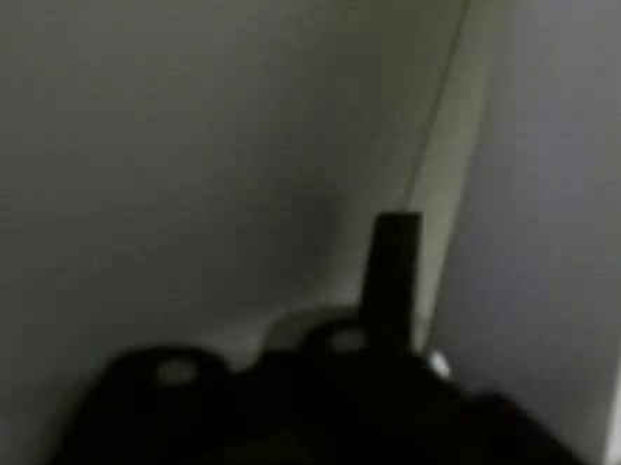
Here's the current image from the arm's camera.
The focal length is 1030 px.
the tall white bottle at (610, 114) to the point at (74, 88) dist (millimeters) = 61
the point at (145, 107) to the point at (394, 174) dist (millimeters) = 56
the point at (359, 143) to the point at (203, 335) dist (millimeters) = 34
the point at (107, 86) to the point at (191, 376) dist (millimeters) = 33
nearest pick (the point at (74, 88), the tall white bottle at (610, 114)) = point at (74, 88)
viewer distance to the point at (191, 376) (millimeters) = 115
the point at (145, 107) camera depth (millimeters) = 105
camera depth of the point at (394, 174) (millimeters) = 153
